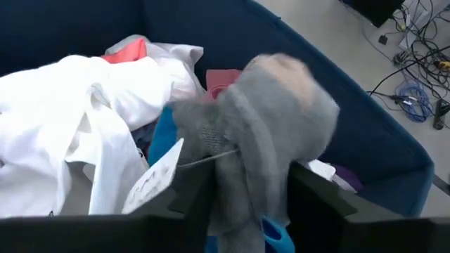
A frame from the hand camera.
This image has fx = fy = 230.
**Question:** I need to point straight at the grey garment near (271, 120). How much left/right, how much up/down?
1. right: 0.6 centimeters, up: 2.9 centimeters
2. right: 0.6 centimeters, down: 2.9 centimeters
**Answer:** 1. right: 0.6 centimeters, up: 2.9 centimeters

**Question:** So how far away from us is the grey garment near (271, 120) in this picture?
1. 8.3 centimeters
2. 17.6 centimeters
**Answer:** 1. 8.3 centimeters

